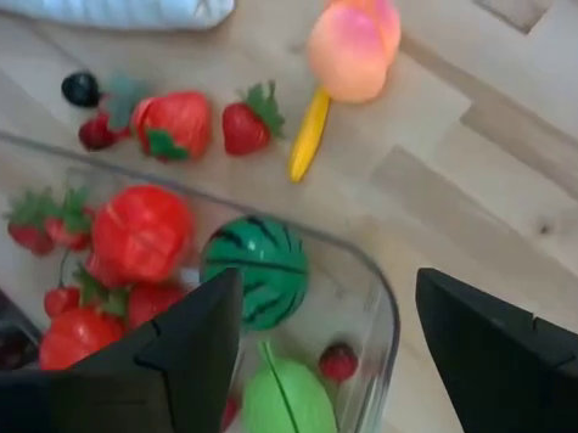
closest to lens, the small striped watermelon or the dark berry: The small striped watermelon.
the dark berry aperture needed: 1.0 inches.
